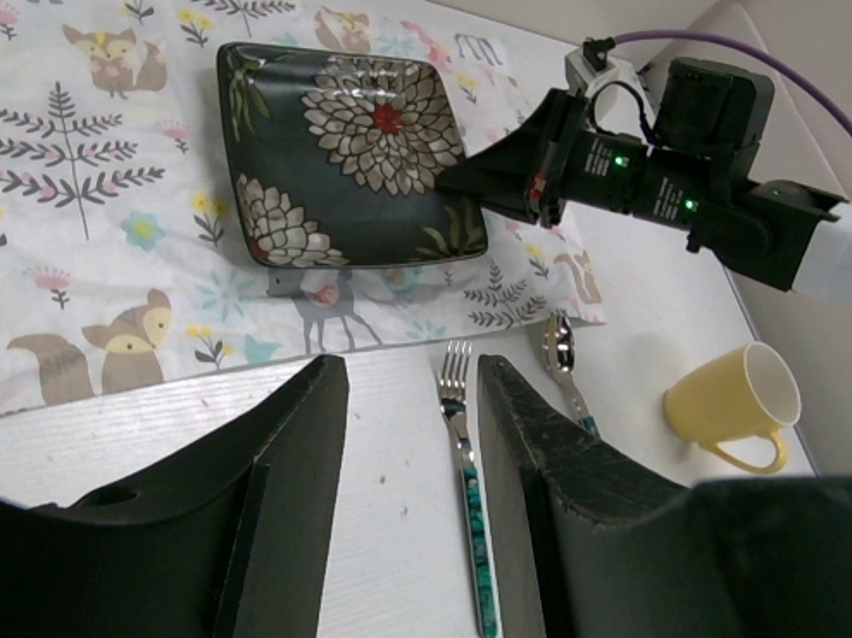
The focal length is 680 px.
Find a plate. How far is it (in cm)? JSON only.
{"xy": [344, 140], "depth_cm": 53.7}
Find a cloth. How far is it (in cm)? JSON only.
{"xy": [97, 273], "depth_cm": 41.1}
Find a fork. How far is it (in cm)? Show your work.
Location: (454, 369)
Edges: (452, 342), (479, 635)
Size in the image = √((479 - 452)² + (635 - 342)²) = 294 px
True size ≈ 21.4 cm
Depth = focal length · true size / size in the image = 680 · 21.4 / 294 = 49.5 cm
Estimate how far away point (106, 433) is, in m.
0.38
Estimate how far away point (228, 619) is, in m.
0.07
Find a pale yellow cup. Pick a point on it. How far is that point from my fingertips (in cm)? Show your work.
Where the fingertips would meet: at (407, 366), depth ≈ 14.9 cm
Pale yellow cup: at (742, 395), depth ≈ 59.7 cm
Ahead = object depth - fingertip depth = 59.7 - 14.9 = 44.8 cm
Right of the fingertips ≈ 28.0 cm
Down from the fingertips ≈ 7.6 cm
Straight-line distance = √(ahead² + right² + down²) = √(44.8² + 28.0² + 7.6²) = 53.4 cm
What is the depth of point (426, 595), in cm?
44.6
